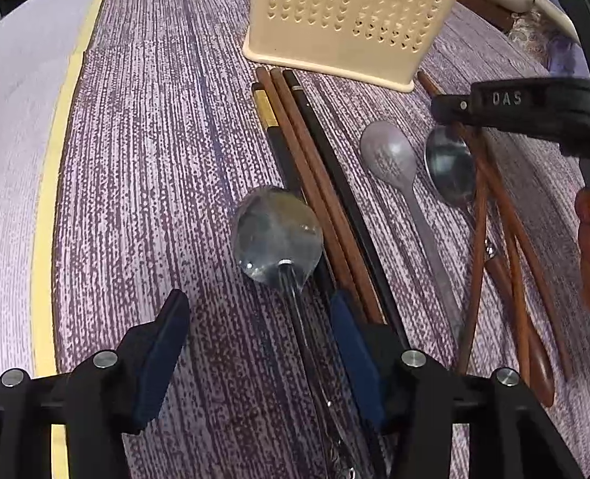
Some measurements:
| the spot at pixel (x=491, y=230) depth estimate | 17.8 cm. |
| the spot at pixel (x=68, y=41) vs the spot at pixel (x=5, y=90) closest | The spot at pixel (x=5, y=90). |
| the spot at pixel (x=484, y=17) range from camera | 55.1 cm. |
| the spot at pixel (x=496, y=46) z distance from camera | 35.9 cm. |
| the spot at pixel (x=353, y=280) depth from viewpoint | 14.2 cm. |
